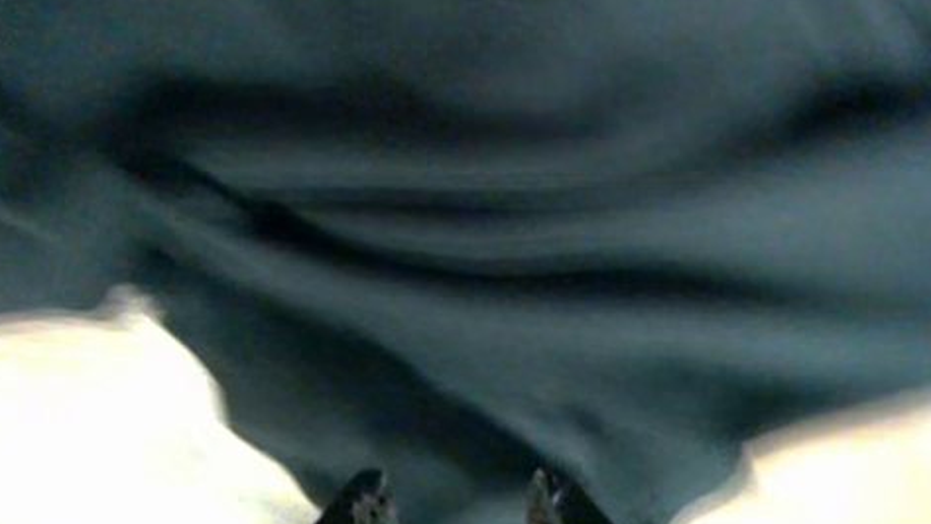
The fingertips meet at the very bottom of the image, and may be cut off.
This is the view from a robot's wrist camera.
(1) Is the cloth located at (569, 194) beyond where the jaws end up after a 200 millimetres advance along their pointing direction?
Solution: no
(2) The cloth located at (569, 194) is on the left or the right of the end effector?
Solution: right
